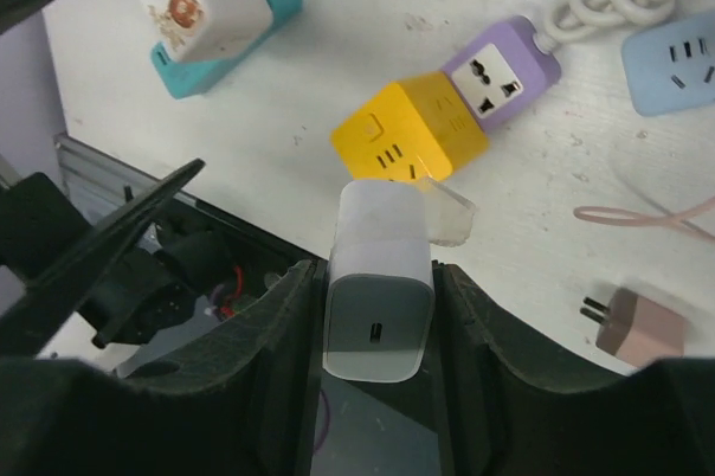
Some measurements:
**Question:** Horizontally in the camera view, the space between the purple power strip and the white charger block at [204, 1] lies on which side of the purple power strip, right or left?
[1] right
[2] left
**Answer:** 2

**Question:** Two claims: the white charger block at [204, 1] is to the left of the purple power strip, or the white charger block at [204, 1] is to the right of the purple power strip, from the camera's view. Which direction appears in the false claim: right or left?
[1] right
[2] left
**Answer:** 1

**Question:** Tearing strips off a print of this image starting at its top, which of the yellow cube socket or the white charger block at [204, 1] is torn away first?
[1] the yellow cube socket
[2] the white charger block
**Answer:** 2

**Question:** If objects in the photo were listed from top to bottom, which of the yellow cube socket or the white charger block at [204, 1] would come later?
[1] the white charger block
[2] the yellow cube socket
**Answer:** 2

